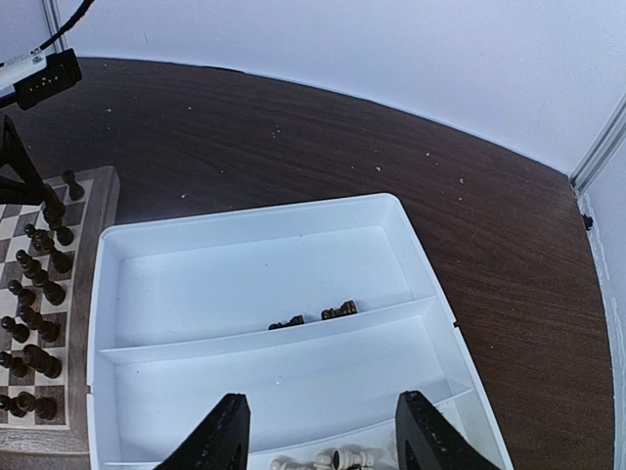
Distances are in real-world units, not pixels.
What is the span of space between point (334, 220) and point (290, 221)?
0.134ft

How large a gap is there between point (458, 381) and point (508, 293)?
5.09 inches

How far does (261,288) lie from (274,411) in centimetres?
10.2

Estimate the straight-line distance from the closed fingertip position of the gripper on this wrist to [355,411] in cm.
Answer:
15.0

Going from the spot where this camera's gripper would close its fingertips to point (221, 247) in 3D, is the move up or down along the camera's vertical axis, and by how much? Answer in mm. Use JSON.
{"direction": "up", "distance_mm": 41}

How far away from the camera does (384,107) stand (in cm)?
48.9

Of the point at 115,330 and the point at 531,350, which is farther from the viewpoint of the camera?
the point at 531,350

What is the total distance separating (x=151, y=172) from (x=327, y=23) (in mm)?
343

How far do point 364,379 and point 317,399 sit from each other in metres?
0.039

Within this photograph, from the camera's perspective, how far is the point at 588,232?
0.438 meters

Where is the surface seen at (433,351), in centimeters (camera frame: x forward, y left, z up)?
(25.3, -9.7, -9.9)

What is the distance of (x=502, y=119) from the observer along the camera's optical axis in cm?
47.1

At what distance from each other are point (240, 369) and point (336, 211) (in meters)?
0.159

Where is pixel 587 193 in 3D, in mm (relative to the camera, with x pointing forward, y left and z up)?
(465, -493, 71)

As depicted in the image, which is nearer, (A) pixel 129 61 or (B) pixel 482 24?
(B) pixel 482 24

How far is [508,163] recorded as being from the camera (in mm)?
445

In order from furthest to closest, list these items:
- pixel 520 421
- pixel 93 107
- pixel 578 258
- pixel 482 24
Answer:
pixel 93 107, pixel 482 24, pixel 578 258, pixel 520 421

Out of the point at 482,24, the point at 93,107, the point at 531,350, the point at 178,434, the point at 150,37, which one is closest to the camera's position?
the point at 178,434

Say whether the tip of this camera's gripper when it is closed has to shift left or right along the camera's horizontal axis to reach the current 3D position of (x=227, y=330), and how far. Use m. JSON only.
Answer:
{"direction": "left", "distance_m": 0.072}

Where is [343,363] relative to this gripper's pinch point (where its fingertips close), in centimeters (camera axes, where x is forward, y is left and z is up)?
(14.9, -1.8, -4.6)

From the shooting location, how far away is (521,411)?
0.735ft

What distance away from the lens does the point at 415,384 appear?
0.770 ft

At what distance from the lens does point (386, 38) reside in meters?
0.438

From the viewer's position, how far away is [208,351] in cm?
22.8

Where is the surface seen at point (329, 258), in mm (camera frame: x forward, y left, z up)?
(299, -10, -24)

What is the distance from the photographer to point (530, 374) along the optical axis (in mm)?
246

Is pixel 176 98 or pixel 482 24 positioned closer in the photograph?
pixel 482 24
